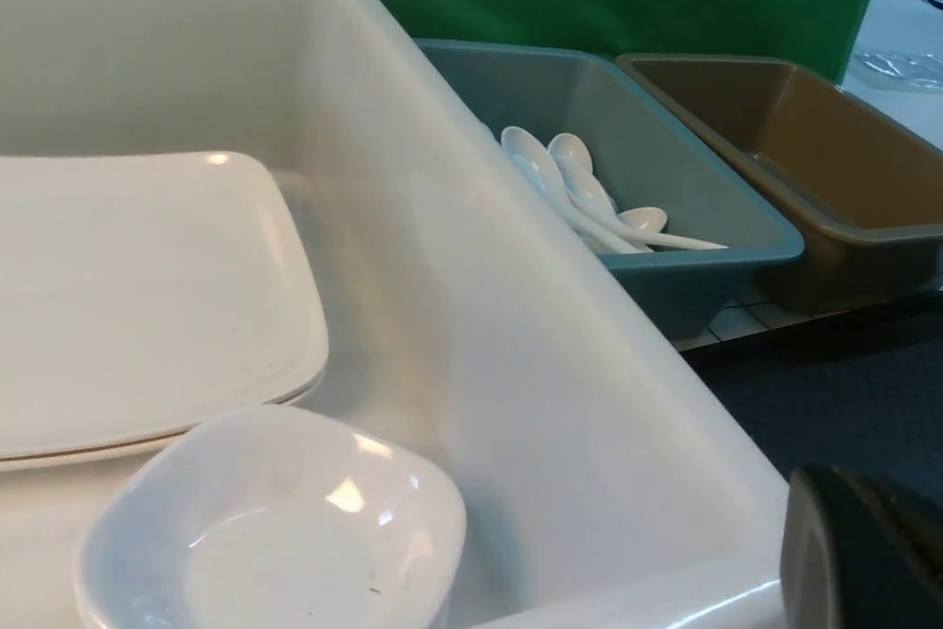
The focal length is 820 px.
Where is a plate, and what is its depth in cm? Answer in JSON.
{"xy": [285, 525], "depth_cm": 33.8}
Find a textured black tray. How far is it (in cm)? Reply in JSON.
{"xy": [936, 391], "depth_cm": 55.6}
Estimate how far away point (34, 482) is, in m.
0.35
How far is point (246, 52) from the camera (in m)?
0.54
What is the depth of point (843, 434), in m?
0.50
